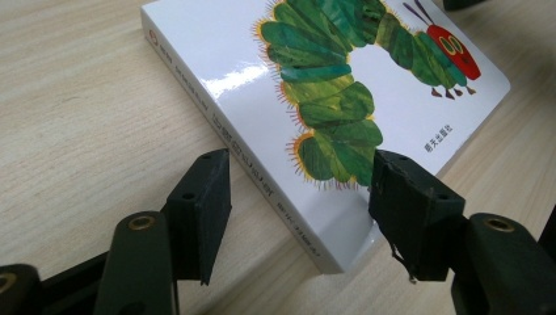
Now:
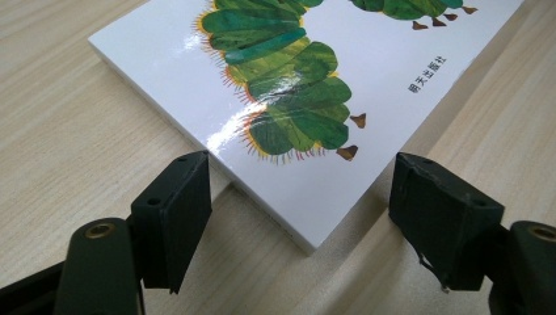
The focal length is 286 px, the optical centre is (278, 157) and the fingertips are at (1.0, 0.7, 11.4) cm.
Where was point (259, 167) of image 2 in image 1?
[304, 188]
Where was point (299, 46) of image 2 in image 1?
[345, 82]
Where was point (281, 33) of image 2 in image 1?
[330, 64]
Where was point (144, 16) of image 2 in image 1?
[202, 4]
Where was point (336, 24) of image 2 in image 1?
[375, 71]
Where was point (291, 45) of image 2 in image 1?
[339, 79]
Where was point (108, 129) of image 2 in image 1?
[138, 109]
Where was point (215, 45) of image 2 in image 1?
[272, 56]
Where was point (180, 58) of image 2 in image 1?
[238, 60]
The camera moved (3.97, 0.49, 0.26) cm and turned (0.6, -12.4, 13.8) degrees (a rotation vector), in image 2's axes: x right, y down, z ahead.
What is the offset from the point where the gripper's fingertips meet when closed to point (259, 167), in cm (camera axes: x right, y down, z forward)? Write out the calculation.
Match in image 1: (304, 188)
Lens distortion: small
With the camera's turn undone = (304, 188) rotated by (-0.6, 12.4, -13.8) degrees = (376, 177)
Parallax in x = 376 - 259 = 117 px
Pixels from centre = 376 - 278 = 98 px
Depth = (focal length * move right - pixels from centre * move ahead) / parallax = (286 * 3.97 - 98 * 0.26) / 117 = (1135.42 - 25.48) / 117 = 1109.94 / 117 = 9.5 cm
Right of the camera = (x - centre x) * depth / focal length = (259 - 278) * 9.5 / 286 = -0.6 cm
Down from the camera = (y - centre y) * depth / focal length = (167 - 157) * 9.5 / 286 = 0.3 cm
Offset = (right, down, depth) - fingertips = (-0.6, 0.3, 9.5) - (1.0, 0.7, 11.4) = (-1.6, -0.4, -1.9) cm
Would closing now pinch that exact spot? yes
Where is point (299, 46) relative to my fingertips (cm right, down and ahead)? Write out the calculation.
Match in image 1: (345, 82)
Lens distortion: small
With the camera's turn undone = (345, 82) rotated by (-0.6, 12.4, -13.8) degrees = (392, 57)
Parallax in x = 392 - 299 = 93 px
Pixels from centre = 392 - 278 = 114 px
Depth = (focal length * move right - pixels from centre * move ahead) / parallax = (286 * 3.97 - 114 * 0.26) / 93 = (1135.42 - 29.64) / 93 = 1105.78 / 93 = 11.9 cm
Right of the camera = (x - centre x) * depth / focal length = (299 - 278) * 11.9 / 286 = 0.9 cm
Down from the camera = (y - centre y) * depth / focal length = (46 - 157) * 11.9 / 286 = -4.6 cm
Offset = (right, down, depth) - fingertips = (0.9, -4.6, 11.9) - (1.0, 0.7, 11.4) = (-0.1, -5.3, 0.5) cm
Would closing now pinch that exact spot? no
